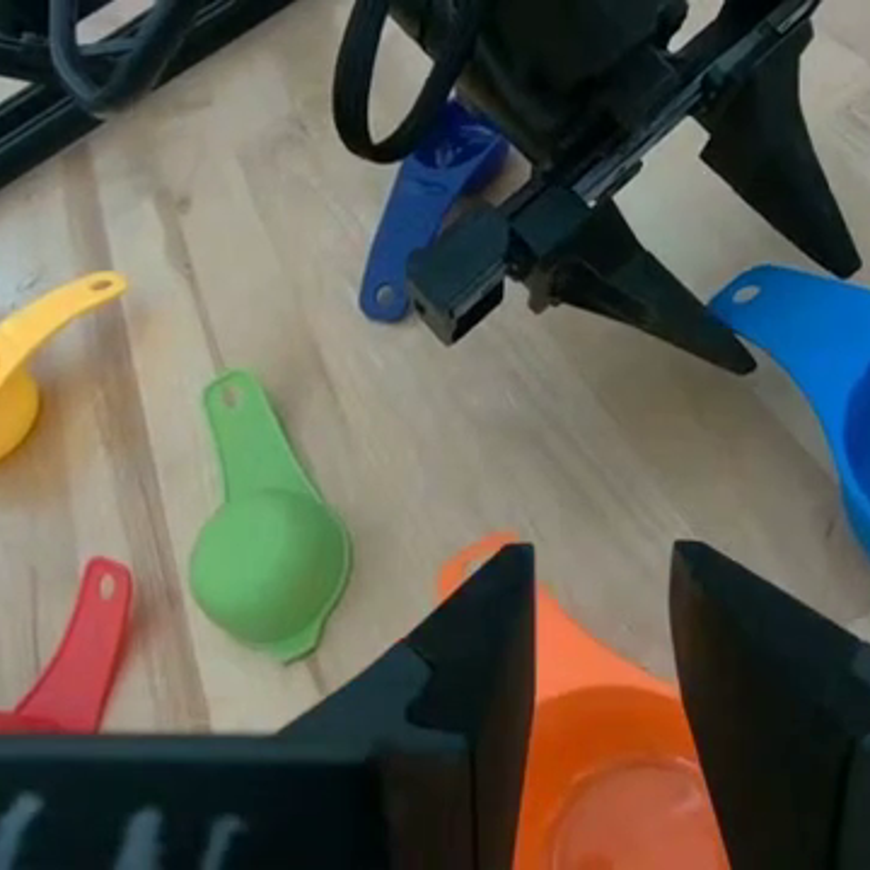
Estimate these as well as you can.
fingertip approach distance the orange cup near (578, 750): 84 millimetres
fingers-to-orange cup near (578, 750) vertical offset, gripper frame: down by 108 millimetres
